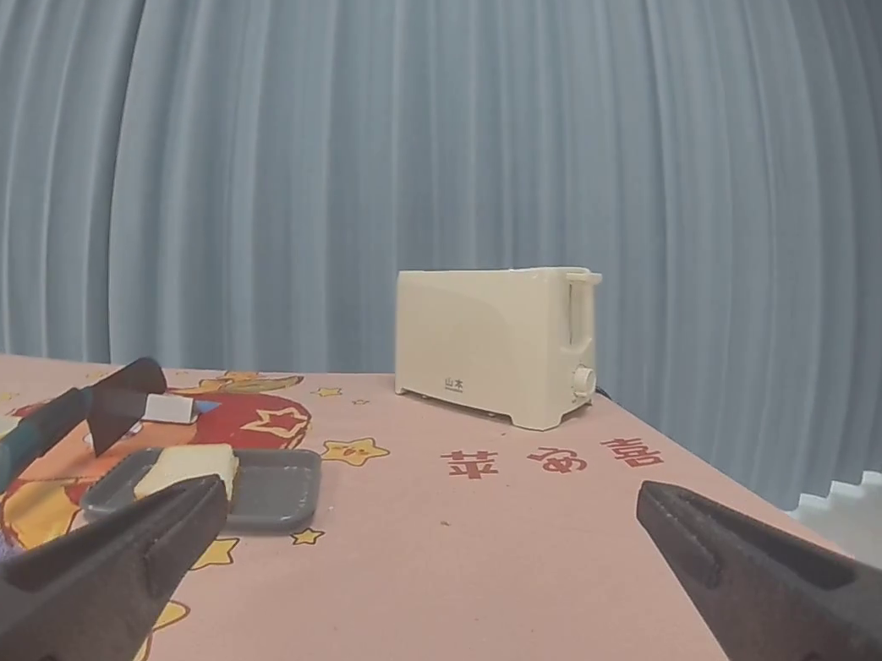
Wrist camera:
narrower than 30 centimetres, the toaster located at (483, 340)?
yes

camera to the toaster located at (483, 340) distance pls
around 44.5 centimetres

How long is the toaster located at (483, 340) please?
around 23.0 centimetres

